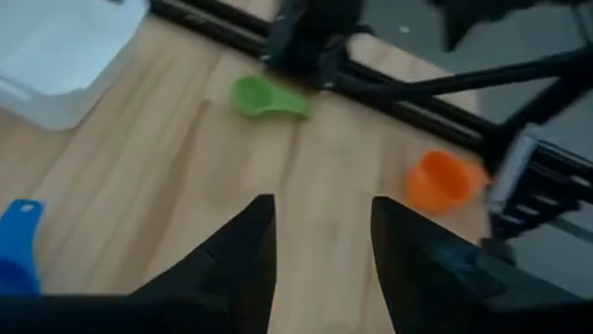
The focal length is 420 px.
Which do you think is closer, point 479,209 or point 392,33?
point 479,209

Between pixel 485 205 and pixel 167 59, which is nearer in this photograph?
pixel 167 59

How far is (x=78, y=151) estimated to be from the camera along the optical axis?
0.48 m

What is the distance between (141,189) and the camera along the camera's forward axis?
488 millimetres

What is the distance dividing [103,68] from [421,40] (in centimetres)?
224.8

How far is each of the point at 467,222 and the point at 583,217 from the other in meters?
1.93

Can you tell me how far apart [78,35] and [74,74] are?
0.229ft

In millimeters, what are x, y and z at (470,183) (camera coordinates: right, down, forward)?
(252, 24, 614)

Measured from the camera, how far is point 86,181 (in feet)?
1.54

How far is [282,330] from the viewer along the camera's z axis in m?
0.47

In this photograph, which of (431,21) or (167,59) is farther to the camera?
(431,21)

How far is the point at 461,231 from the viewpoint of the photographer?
2.082 feet

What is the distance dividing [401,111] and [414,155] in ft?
0.26

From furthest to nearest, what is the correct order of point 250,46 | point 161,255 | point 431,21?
point 431,21 → point 250,46 → point 161,255

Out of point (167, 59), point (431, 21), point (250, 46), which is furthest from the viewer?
point (431, 21)

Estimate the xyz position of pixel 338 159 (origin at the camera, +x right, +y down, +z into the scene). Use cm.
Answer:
(6.1, -1.2, 61.7)

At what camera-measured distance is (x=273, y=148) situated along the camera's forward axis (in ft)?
1.92

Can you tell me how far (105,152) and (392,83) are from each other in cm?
44.1

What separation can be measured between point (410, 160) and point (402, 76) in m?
0.19

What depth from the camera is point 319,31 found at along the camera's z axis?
2.008ft

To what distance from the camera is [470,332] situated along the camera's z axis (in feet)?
0.21

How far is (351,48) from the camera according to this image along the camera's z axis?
2.479 ft

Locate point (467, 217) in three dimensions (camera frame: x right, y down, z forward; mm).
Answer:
(263, 77, 654)
